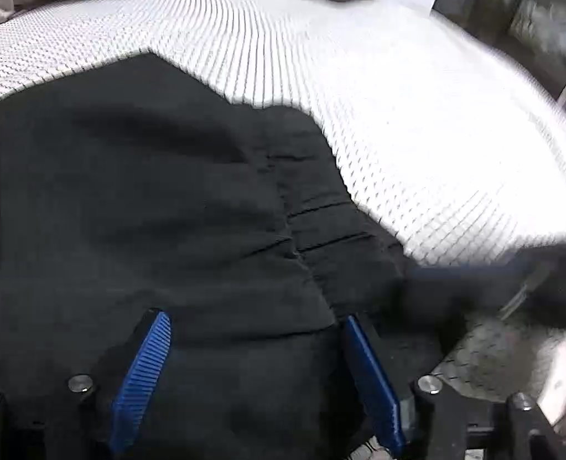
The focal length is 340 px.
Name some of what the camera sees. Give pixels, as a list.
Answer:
- black pants (134,224)
- gathered waistband (322,224)

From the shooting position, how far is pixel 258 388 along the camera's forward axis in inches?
4.75

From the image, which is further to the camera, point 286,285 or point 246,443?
point 286,285

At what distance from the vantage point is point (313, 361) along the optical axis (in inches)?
5.09

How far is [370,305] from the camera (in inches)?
6.09

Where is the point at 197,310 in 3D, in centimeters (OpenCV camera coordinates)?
(-3.5, 3.3, 13.5)

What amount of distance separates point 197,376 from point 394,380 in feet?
0.240

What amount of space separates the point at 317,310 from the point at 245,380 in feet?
0.142

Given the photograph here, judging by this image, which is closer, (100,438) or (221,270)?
(100,438)

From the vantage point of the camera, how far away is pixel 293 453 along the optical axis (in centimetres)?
10.8

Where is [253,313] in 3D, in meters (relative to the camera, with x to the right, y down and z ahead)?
(-0.012, 0.035, 0.141)

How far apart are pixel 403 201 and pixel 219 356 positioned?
0.504 ft

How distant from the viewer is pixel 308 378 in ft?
0.411

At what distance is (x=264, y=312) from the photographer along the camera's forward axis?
142 millimetres

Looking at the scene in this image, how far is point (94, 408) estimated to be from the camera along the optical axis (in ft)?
0.212

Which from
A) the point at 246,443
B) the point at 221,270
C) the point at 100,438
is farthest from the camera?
the point at 221,270

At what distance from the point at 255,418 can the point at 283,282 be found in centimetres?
6.2

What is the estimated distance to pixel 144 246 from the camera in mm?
149
